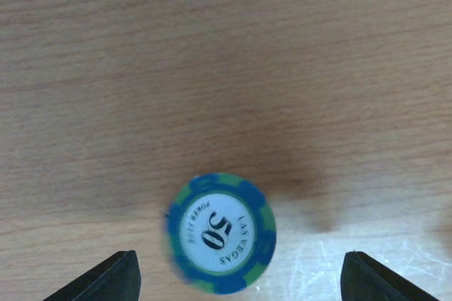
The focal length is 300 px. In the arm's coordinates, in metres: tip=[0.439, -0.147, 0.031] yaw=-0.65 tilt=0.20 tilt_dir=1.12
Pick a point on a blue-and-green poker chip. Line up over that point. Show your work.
Blue-and-green poker chip: at (221, 233)
Where the gripper would land: (241, 262)
Error right in the image ≈ -0.006 m
Error up in the image ≈ 0.010 m
Image right, in the arm's axes = (cos(yaw), sin(yaw)) = (cos(-0.65), sin(-0.65)) = (0.796, -0.605)
Image up, in the arm's axes = (-sin(yaw), cos(yaw)) = (0.605, 0.796)
Move = error right * image right + error up * image up = -0.006 * (0.796, -0.605) + 0.010 * (0.605, 0.796) = (0.001, 0.012) m
Goal = tip + move = (0.439, -0.147) + (0.001, 0.012) = (0.440, -0.135) m
Distance to move = sqrt(0.001^2 + 0.012^2) = 0.012 m
Lined up to begin with (within 0.02 m)? 0.012 < 0.02, so yes
